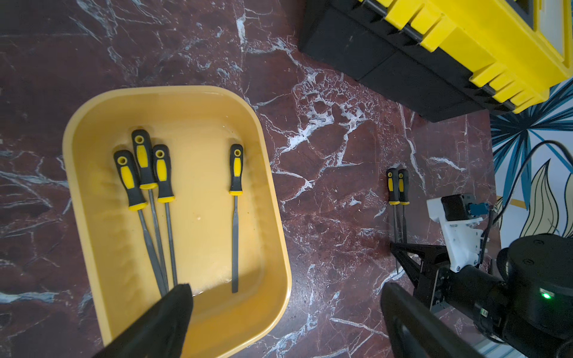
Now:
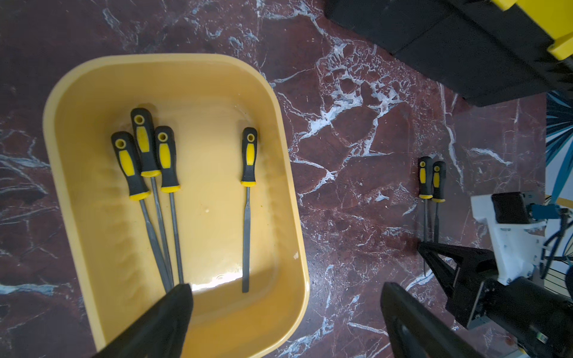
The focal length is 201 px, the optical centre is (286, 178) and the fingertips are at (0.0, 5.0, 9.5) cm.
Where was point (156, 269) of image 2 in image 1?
[152, 274]
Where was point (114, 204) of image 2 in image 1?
[115, 214]
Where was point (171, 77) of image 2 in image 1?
[168, 104]
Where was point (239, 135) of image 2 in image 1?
[227, 150]
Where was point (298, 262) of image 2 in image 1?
[282, 263]
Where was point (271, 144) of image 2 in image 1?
[255, 158]
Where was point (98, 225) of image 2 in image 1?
[102, 233]
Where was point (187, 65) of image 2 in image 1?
[184, 95]
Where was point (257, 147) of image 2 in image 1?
[243, 160]
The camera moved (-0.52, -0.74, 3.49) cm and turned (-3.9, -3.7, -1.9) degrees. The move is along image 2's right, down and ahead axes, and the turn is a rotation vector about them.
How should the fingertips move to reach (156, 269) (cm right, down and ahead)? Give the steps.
Same point in image 1: (152, 274)
Lens distortion: small
Corrected for the turn = (152, 274) rotated by (3.9, 3.7, 1.9) degrees = (171, 250)
Disparity in y = 250 − 269 = -19 px
Pixels from centre = 250 − 178 = 72 px
Depth = (focal length × move down − pixels from centre × move ahead) ÷ disparity = (201 × (-0.74) − 72 × 3.49) ÷ (-19) = (-148.74 − 251.28) ÷ (-19) = -400.02 ÷ (-19) = 21.1 cm
Right of the camera ≈ -13.6 cm
Down from the camera ≈ 9.0 cm
Offset = (right, down, depth) − fingertips = (-13.6, 9.0, 21.1) − (0.0, 5.0, 9.5) = (-13.6, 4.0, 11.6) cm
Would closing now pinch that exact spot? no
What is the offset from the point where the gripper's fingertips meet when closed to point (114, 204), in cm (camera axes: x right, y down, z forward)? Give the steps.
Same point in image 1: (115, 214)
Lens distortion: small
Corrected for the turn = (115, 214) rotated by (3.9, 3.7, 1.9) degrees = (137, 193)
Disparity in x = 137 − 114 = 23 px
Pixels from centre = 137 − 286 = -149 px
Depth = (focal length × move right − pixels from centre × move ahead) ÷ disparity = (201 × (-0.52) − (-149) × 3.49) ÷ 23 = (-104.52 − (-520.01)) ÷ 23 = 415.49 ÷ 23 = 18.1 cm
Right of the camera = (x − centre x) × depth ÷ focal length = (114 − 286) × 18.1 ÷ 201 = -15.5 cm
Down from the camera = (y − centre y) × depth ÷ focal length = (204 − 178) × 18.1 ÷ 201 = 2.3 cm
Offset = (right, down, depth) − fingertips = (-15.5, 2.3, 18.1) − (0.0, 5.0, 9.5) = (-15.5, -2.7, 8.6) cm
Would closing now pinch that exact spot? no
